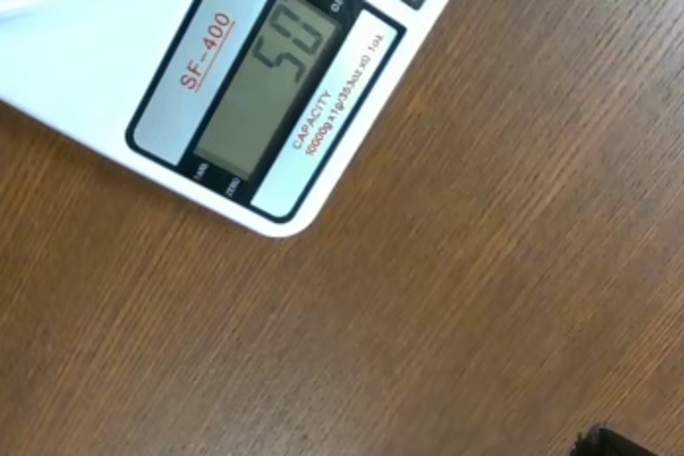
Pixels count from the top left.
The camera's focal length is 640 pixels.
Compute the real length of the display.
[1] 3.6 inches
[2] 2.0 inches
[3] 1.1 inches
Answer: [2]
